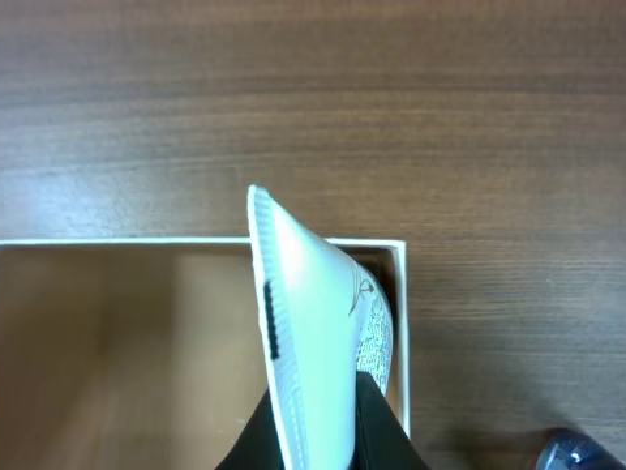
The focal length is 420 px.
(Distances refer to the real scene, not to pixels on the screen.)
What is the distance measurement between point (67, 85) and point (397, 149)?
0.232 m

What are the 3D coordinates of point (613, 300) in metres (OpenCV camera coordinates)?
(0.197, 0.043, 0.265)

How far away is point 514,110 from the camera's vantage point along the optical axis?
0.280m

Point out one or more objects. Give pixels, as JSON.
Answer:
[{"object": "white tube", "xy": [305, 313]}]

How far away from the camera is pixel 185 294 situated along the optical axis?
11.01 inches

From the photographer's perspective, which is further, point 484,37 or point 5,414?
point 484,37

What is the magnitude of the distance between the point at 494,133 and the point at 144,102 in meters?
0.240

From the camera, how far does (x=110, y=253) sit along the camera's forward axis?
0.282 m

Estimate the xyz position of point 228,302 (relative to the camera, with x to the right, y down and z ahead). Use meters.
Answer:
(-0.054, 0.044, 0.278)

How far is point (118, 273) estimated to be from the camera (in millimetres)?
282

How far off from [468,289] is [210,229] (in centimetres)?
17.4

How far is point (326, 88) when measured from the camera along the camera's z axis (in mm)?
288

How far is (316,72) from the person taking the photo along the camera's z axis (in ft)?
0.951

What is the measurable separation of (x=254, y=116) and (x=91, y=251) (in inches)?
5.43

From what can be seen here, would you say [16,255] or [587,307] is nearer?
[16,255]

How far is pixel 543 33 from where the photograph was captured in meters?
0.283

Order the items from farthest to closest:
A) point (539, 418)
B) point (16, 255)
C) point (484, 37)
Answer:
point (484, 37) → point (539, 418) → point (16, 255)

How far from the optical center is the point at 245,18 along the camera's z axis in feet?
0.973
